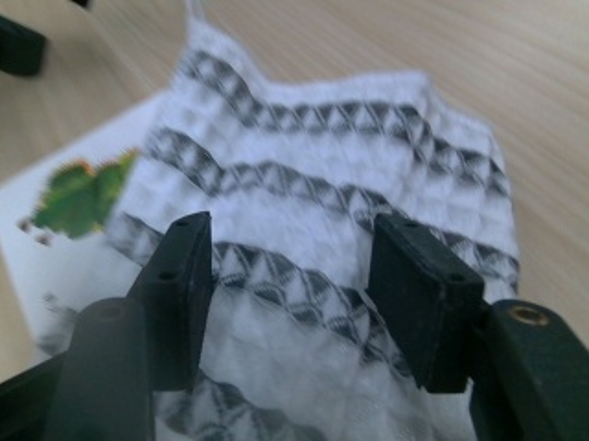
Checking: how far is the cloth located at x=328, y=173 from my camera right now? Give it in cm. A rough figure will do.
15 centimetres

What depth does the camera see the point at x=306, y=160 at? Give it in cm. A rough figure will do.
16 centimetres

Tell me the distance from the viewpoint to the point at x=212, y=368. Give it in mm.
103 millimetres

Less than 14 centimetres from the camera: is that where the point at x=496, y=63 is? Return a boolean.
false

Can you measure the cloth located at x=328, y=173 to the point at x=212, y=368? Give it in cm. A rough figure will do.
8 centimetres

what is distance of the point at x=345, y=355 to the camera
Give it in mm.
101 millimetres

